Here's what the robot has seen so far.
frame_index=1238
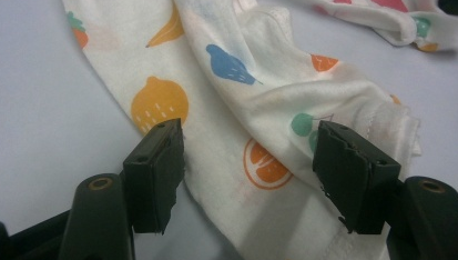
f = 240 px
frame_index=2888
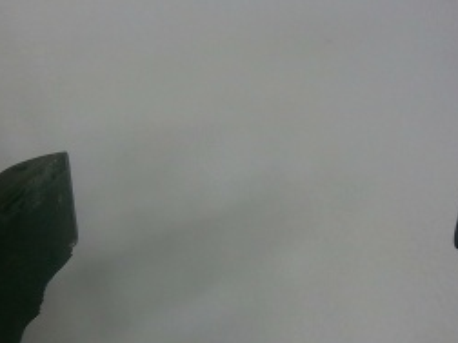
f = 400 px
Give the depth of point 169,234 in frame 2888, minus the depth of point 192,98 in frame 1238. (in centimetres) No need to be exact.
11 cm

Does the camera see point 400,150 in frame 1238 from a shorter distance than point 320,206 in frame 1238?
yes

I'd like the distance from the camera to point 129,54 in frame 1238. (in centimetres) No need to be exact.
around 13 cm

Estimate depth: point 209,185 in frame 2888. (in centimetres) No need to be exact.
around 25 cm

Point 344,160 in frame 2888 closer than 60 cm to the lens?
yes

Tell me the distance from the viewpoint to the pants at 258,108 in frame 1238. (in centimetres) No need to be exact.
around 11 cm

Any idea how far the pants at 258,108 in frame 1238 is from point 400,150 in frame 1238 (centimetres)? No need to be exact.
around 6 cm

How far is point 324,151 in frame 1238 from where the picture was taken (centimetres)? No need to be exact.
around 9 cm

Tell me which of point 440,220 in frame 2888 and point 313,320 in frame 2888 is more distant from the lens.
point 440,220 in frame 2888

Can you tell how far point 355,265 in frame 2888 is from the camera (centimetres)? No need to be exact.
around 26 cm

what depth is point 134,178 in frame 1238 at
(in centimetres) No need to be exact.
around 7 cm

